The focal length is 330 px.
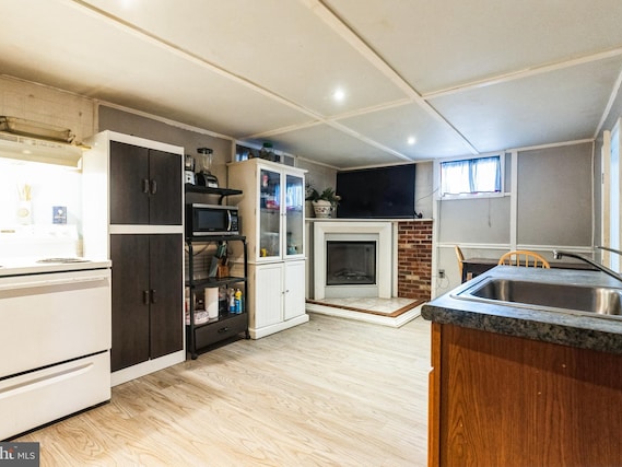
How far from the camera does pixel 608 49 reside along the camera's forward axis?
6.17 ft

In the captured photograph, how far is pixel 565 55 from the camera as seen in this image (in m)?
1.95

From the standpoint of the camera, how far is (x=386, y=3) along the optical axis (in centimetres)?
151

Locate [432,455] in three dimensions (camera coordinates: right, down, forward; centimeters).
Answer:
(37, 68, 101)

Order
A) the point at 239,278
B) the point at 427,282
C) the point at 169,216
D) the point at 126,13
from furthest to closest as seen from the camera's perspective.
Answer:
1. the point at 427,282
2. the point at 239,278
3. the point at 169,216
4. the point at 126,13

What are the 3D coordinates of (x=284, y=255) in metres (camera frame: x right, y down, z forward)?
(-0.30, 0.25, 3.82)

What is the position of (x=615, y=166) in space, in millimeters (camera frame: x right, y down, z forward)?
(2241, -490, 2401)

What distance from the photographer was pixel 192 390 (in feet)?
7.67

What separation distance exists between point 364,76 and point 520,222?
3.20 m

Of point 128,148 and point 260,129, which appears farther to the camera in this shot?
point 260,129

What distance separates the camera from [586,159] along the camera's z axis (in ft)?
12.5

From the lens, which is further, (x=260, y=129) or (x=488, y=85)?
(x=260, y=129)

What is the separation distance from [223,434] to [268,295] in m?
1.80

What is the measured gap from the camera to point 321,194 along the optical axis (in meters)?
5.09

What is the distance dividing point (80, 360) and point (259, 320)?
1695 mm

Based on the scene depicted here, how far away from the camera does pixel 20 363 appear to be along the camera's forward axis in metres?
1.82

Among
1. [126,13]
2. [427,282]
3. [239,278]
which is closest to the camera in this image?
[126,13]

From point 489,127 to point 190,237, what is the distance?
3.12m

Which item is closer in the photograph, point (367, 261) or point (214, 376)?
point (214, 376)

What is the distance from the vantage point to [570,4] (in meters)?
1.50

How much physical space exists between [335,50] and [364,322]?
3.06m

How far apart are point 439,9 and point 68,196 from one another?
8.98ft

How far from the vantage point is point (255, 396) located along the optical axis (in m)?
2.26
